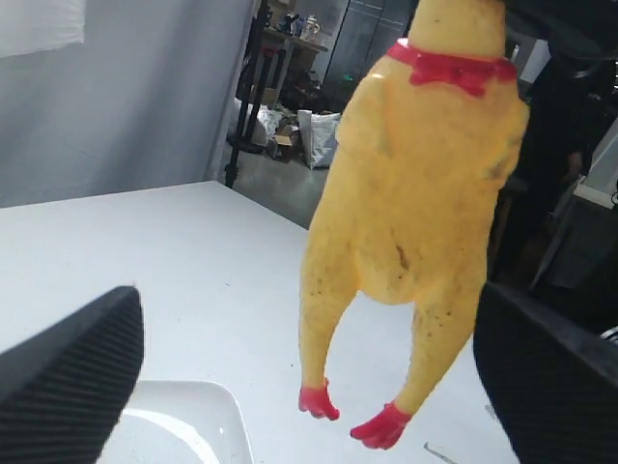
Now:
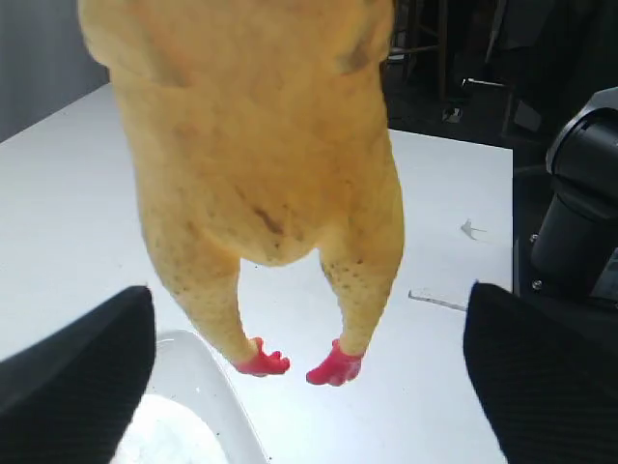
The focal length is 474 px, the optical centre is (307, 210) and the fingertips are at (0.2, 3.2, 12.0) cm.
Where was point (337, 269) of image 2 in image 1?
[430, 315]
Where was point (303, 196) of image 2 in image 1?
[431, 248]
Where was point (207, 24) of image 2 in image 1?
[419, 129]
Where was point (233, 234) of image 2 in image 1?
[374, 259]
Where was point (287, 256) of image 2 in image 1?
[400, 291]
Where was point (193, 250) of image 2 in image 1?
[341, 264]
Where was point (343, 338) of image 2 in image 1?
[400, 394]
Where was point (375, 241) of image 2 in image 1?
[464, 301]
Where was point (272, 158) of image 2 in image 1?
[422, 216]
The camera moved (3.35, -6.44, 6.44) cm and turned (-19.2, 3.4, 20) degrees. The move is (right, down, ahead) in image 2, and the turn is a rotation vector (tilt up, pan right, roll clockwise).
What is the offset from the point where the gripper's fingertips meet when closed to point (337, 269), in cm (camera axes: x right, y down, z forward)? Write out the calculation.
Same point in image 1: (430, 315)
Lens distortion: small
Without the rotation = (430, 315) rotated by (19.2, -3.4, -20) degrees = (401, 114)
Shift in y = 114 - 269 = -155 px
Pixels from centre = 114 - 210 = -96 px
Depth = (focal length * move down - pixels from centre * move ahead) / shift = (474 * (-6.44) - (-96) * 6.44) / (-155) = (-3052.56 - (-618.24)) / (-155) = -2434.32 / (-155) = 15.7 cm
Right of the camera = (x - centre x) * depth / focal length = (337 - 307) * 15.7 / 474 = 1.0 cm
Down from the camera = (y - centre y) * depth / focal length = (269 - 210) * 15.7 / 474 = 2.0 cm
Offset = (right, down, depth) - fingertips = (1.0, 2.0, 15.7) - (0.2, 3.2, 12.0) = (0.8, -1.2, 3.7) cm
Between the fingers? no
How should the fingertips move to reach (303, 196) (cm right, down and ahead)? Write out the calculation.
Same point in image 1: (431, 248)
Lens distortion: small
Without the rotation = (431, 248) rotated by (19.2, -3.4, -20) degrees = (384, 48)
Shift in y = 48 - 196 = -148 px
Pixels from centre = 48 - 210 = -162 px
Depth = (focal length * move down - pixels from centre * move ahead) / shift = (474 * (-6.44) - (-162) * 6.44) / (-148) = (-3052.56 - (-1043.28)) / (-148) = -2009.28 / (-148) = 13.6 cm
Right of the camera = (x - centre x) * depth / focal length = (303 - 307) * 13.6 / 474 = -0.1 cm
Down from the camera = (y - centre y) * depth / focal length = (196 - 210) * 13.6 / 474 = -0.4 cm
Offset = (right, down, depth) - fingertips = (-0.1, -0.4, 13.6) - (0.2, 3.2, 12.0) = (-0.3, -3.6, 1.6) cm
Between the fingers? no
